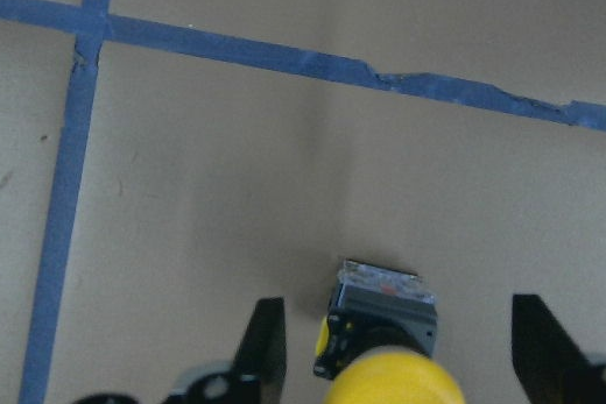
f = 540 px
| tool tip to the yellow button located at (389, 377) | 0.02 m. |
